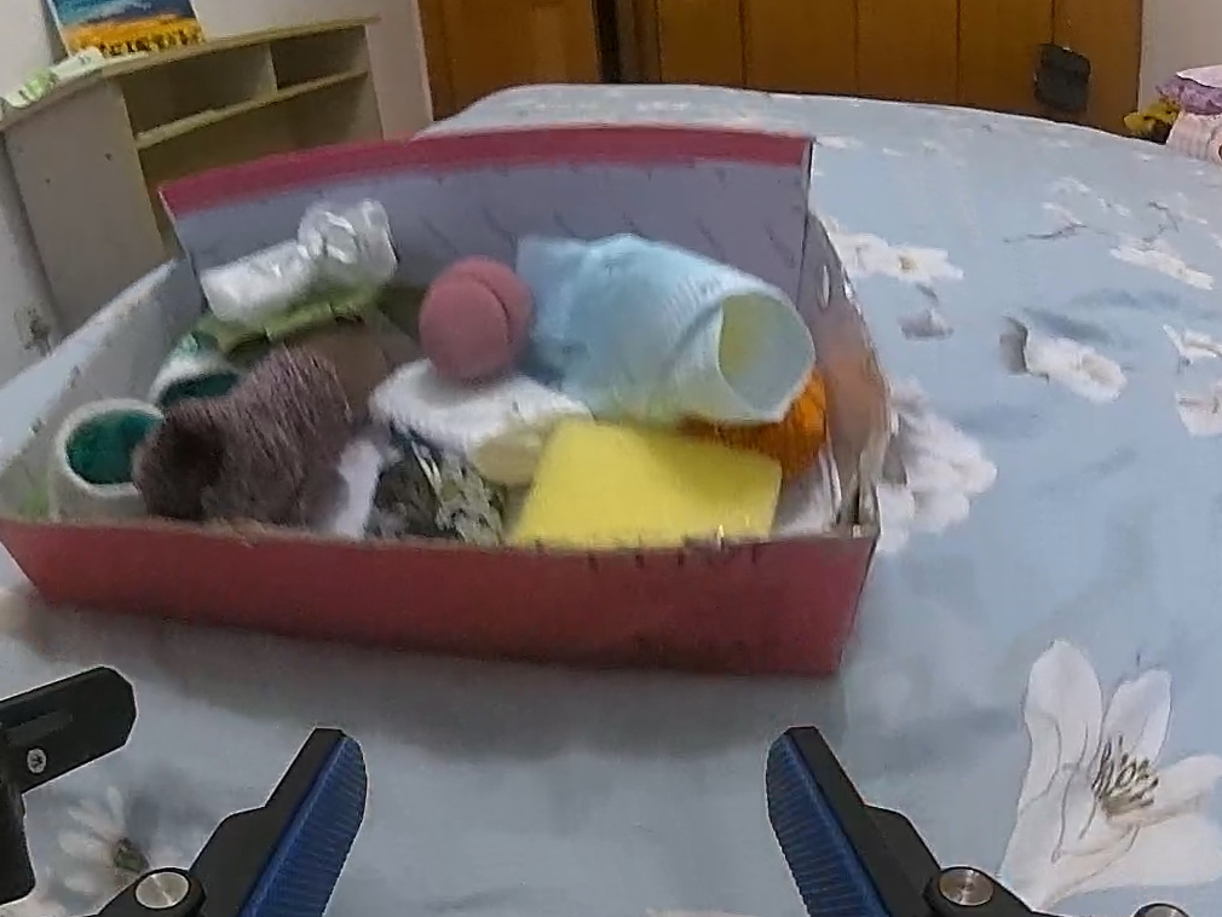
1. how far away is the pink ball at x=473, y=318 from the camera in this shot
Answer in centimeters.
24
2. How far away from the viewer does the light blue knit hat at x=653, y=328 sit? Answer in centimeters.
20
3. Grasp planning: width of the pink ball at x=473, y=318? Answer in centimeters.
4
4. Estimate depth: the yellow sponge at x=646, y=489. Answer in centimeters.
20
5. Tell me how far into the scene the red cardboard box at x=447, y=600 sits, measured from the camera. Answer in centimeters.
18
